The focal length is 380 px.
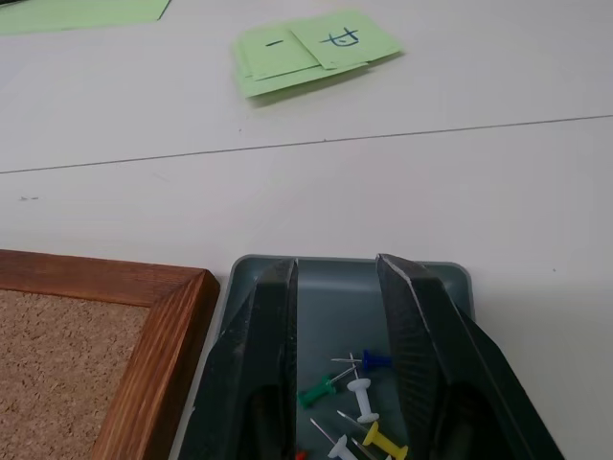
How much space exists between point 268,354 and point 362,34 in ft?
0.80

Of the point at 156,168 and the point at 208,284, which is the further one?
the point at 156,168

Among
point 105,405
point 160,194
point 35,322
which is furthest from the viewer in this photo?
point 160,194

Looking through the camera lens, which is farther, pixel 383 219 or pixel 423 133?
pixel 423 133

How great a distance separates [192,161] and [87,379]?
0.388 feet

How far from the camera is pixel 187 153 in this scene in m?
0.21

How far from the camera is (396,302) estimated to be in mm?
83

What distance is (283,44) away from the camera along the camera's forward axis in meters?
0.25

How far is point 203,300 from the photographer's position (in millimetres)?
145

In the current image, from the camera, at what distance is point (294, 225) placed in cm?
17.2

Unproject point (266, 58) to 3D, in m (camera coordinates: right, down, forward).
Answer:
(-0.022, -0.113, 0.245)

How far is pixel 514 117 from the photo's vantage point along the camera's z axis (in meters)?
0.19

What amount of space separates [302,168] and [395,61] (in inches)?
4.03

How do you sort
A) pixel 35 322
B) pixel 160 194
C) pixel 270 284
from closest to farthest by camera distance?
pixel 270 284 → pixel 35 322 → pixel 160 194

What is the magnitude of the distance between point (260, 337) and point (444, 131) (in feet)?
0.55

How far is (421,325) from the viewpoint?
0.219 ft

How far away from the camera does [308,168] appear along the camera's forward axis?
192 millimetres

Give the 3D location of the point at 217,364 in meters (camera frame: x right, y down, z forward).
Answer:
(-0.014, 0.022, 0.062)

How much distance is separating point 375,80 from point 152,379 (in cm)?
19.6

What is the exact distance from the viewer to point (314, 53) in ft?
0.78

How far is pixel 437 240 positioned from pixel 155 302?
11.7cm

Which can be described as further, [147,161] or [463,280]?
[147,161]

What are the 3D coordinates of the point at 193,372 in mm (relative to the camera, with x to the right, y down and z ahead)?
(-39, 52, 136)
